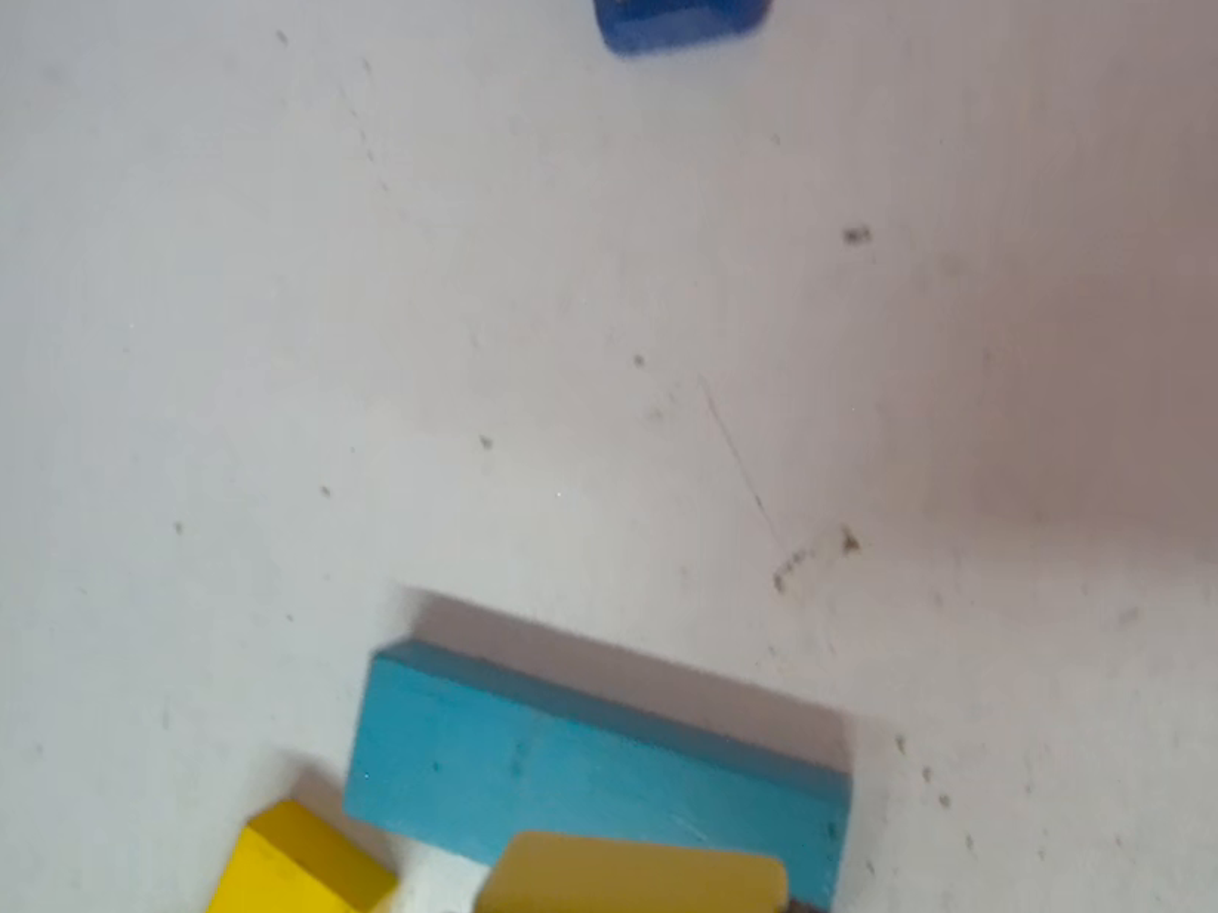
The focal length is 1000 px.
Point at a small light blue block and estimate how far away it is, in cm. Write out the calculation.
Pixel: (484, 753)
Edge pixels: (359, 723), (838, 871)
Span in pixels = √((838 - 359)² + (871 - 723)²) = 501 px
Actual span ≈ 9.0 cm
Depth = focal length × actual span / span in pixels = 1000 × 9.0 / 501 = 18.0 cm
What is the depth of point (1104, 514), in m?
0.173
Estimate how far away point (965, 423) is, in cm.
17.9
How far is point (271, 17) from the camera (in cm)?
21.7
